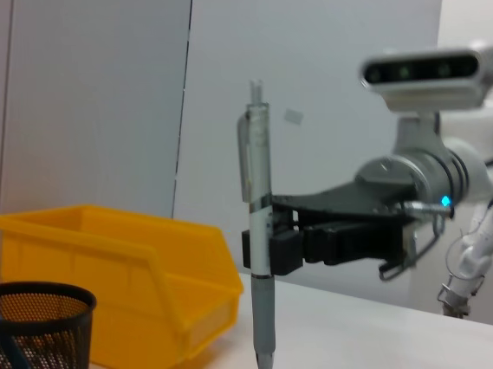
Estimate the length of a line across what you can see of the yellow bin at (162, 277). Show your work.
Actual size ≈ 23.6 cm
Edge pixels: (1, 269), (236, 310)
Apparent size = √((236 - 1)² + (310 - 269)²) = 239 px
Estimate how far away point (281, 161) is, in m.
0.849
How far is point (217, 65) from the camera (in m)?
0.877
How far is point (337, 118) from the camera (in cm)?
81.8
